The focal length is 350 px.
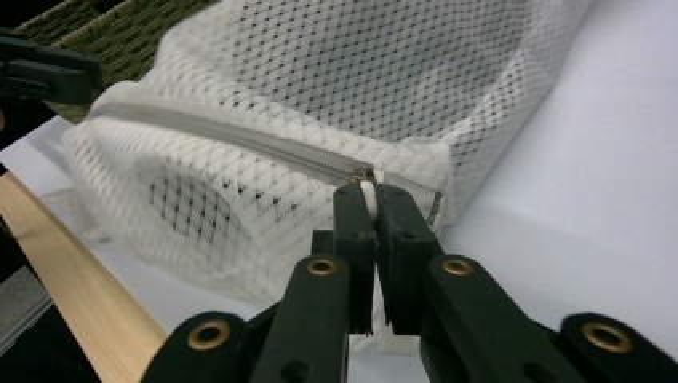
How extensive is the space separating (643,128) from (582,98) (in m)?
0.043

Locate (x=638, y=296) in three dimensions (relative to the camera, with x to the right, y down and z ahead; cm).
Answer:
(13.7, 4.8, 15.8)

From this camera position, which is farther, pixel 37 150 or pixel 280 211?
pixel 37 150

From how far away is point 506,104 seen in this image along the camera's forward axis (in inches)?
8.33

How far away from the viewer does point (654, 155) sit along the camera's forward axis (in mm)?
197

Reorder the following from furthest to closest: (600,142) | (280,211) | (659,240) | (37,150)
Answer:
(37,150)
(600,142)
(659,240)
(280,211)

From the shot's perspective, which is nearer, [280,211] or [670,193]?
[280,211]

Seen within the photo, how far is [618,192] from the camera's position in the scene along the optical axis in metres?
0.191

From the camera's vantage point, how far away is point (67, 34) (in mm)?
518

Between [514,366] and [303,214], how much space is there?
0.102 metres

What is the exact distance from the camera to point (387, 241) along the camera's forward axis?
0.269 ft

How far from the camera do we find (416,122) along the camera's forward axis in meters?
0.233

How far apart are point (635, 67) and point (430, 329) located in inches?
11.08

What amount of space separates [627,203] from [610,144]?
4.5cm

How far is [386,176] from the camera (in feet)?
0.422

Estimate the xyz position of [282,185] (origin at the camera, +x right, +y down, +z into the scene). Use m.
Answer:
(-0.021, -0.002, 0.132)

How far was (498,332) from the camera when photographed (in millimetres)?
52
